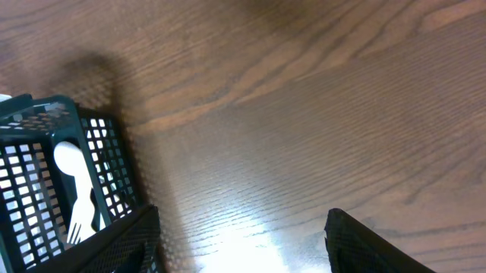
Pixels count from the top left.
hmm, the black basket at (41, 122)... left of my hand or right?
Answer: Left.
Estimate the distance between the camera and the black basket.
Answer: 280 millimetres.
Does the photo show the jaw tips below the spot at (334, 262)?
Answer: No.
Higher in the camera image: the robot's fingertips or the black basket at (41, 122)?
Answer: The black basket at (41, 122).
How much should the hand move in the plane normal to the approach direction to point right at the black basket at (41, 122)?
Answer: Left 230 millimetres; down 32 millimetres.
